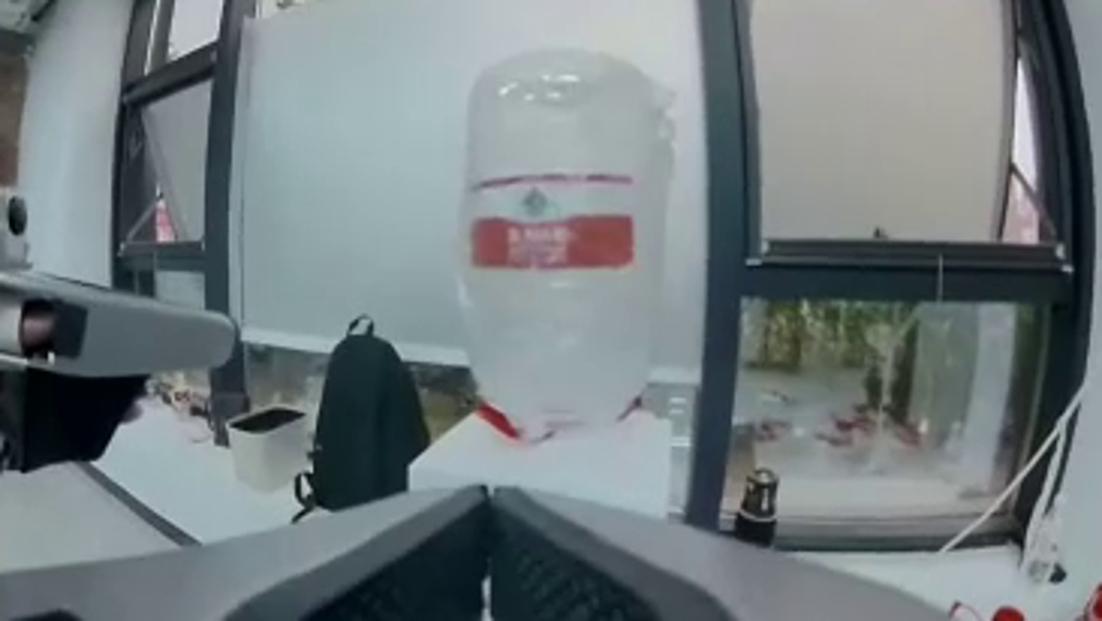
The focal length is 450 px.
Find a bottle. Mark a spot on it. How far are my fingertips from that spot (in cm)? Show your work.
Where the fingertips would meet: pixel (467, 478), depth ≈ 10.7 cm
Bottle: pixel (567, 164), depth ≈ 46.8 cm
Forward = object depth − fingertip depth = 46.8 − 10.7 = 36.1 cm
Right of the fingertips ≈ 8.2 cm
Down from the fingertips ≈ -15.8 cm
Total distance = √(forward² + right² + down²) = √(36.1² + 8.2² + (-15.8)²) = 40.3 cm
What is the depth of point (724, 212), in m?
0.939
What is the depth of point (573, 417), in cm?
50.5
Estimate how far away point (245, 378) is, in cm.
161.0
